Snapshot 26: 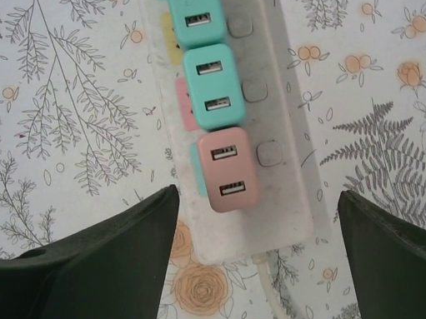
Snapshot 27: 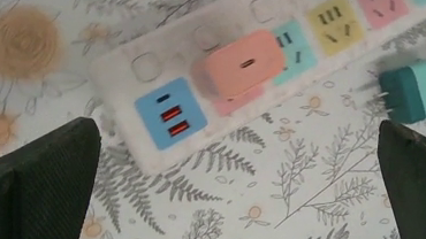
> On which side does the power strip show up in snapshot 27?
right
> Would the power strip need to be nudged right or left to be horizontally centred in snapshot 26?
left
